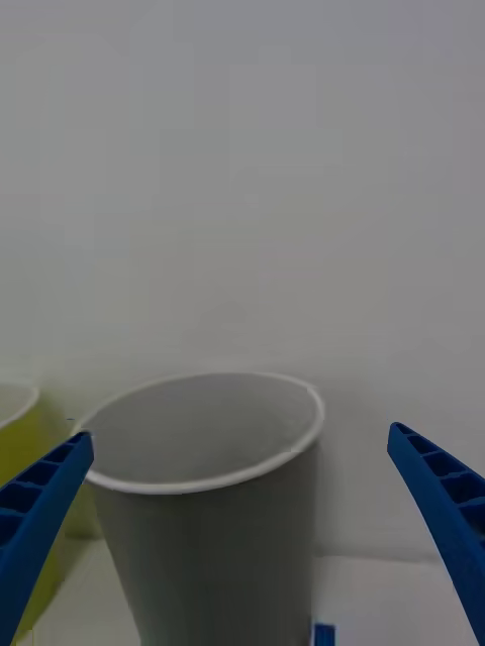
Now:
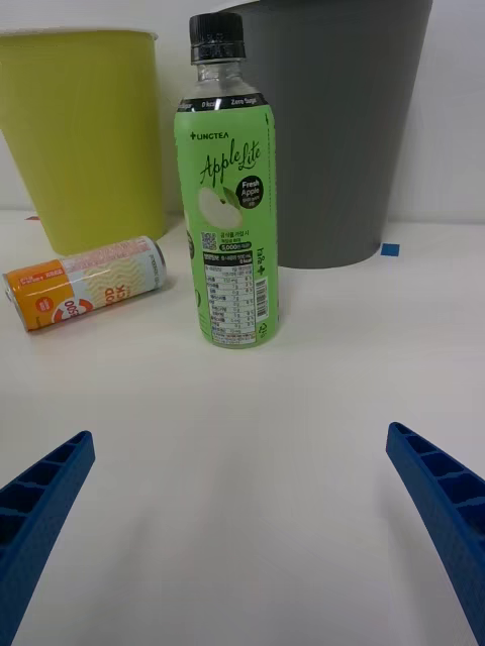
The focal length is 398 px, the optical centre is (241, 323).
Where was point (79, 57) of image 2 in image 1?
out of view
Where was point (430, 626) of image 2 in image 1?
out of view
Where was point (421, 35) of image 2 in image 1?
[308, 453]
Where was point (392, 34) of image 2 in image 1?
[271, 489]
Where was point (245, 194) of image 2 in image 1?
out of view
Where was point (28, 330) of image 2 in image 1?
out of view
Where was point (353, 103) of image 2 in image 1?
[238, 555]
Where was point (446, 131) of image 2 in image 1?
[359, 463]
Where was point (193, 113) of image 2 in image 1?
out of view
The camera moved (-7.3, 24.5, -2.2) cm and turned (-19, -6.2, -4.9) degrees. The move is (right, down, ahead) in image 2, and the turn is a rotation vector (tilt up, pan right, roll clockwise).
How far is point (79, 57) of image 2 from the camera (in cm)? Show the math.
Match in image 1: out of view, so can't triangulate
Depth ≈ 37.7 cm
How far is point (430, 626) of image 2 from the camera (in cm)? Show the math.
Match in image 1: out of view, so can't triangulate
Depth ≈ 14.4 cm
